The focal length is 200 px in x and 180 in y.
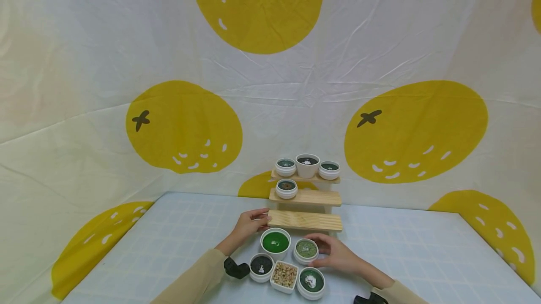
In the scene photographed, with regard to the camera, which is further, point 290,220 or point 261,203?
point 261,203

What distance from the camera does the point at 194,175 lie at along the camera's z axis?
66.6 cm

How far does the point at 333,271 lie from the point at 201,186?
48.5 cm

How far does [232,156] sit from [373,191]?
0.47 metres

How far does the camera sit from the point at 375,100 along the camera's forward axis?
475 mm

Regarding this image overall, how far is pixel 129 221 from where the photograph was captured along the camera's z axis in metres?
0.58

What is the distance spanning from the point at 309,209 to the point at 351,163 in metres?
0.22

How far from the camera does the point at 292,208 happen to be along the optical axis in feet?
2.15

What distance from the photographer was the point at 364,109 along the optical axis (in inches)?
19.35

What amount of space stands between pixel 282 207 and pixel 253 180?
5.68 inches

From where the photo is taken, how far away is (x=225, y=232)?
1.871 ft

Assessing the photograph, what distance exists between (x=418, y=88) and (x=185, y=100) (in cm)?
56.1

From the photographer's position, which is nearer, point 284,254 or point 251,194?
point 284,254

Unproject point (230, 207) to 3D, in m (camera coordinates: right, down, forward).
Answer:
(-0.136, 0.210, 0.655)

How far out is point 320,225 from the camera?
52.5cm

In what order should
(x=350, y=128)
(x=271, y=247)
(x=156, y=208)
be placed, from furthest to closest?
(x=156, y=208) → (x=350, y=128) → (x=271, y=247)

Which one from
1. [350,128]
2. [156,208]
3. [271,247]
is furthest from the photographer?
[156,208]

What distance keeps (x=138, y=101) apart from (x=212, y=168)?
289 millimetres

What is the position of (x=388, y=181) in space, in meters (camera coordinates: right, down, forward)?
(0.358, 0.104, 0.596)

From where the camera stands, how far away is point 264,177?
65.3 centimetres

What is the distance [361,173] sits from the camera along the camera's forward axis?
59.1 centimetres

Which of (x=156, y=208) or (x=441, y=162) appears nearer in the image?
(x=441, y=162)

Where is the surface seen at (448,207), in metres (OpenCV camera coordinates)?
(0.563, 0.199, 0.622)
